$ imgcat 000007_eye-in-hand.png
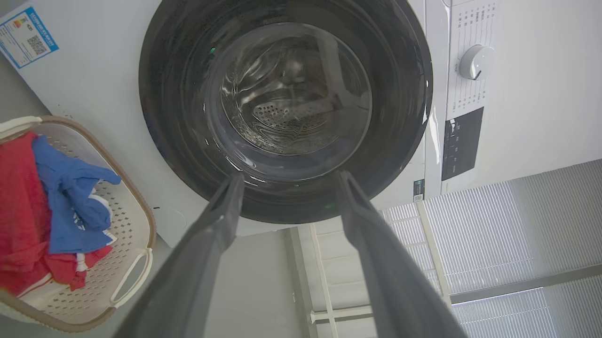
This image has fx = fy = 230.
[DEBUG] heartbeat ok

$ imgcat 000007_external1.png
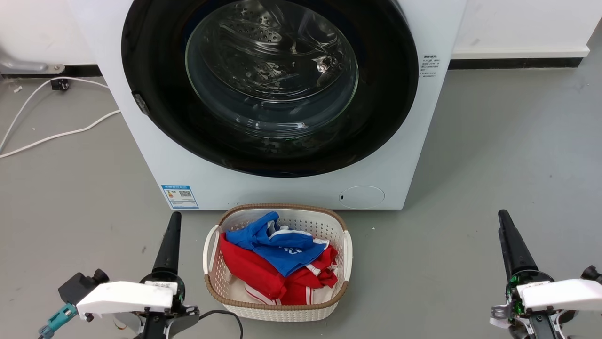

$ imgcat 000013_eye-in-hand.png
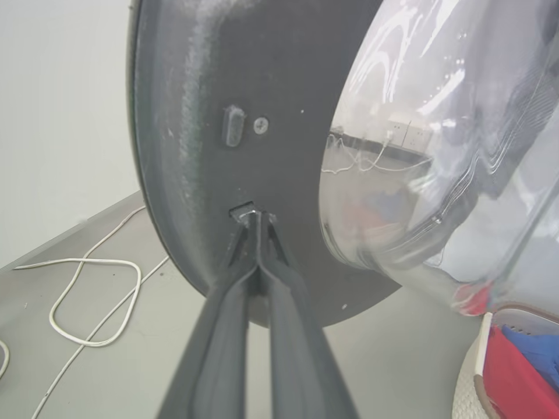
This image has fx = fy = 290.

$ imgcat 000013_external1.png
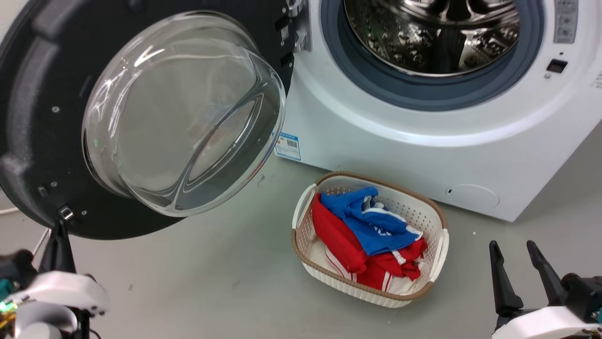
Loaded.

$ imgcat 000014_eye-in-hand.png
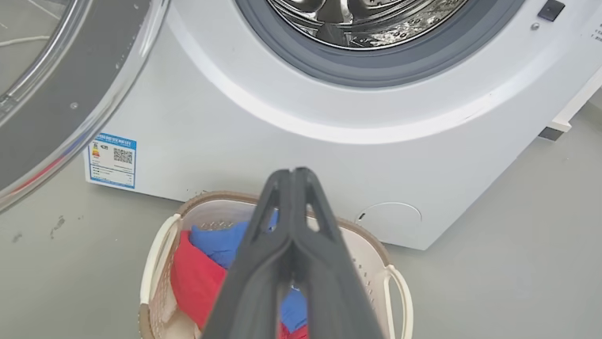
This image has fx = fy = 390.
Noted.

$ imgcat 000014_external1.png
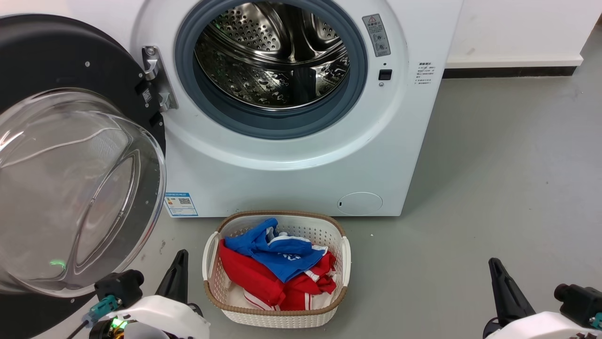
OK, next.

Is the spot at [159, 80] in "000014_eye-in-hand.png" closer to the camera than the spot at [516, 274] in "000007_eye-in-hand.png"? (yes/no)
Yes.
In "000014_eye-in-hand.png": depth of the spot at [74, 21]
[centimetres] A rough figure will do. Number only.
28
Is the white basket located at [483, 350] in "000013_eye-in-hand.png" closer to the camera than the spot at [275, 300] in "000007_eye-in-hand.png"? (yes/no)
Yes.
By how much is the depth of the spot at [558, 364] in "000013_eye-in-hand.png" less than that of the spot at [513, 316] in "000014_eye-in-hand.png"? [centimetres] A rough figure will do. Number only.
34
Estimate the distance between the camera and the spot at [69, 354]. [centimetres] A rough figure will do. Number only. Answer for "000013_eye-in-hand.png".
56
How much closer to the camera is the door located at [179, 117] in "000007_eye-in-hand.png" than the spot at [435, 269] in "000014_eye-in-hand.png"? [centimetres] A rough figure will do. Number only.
34
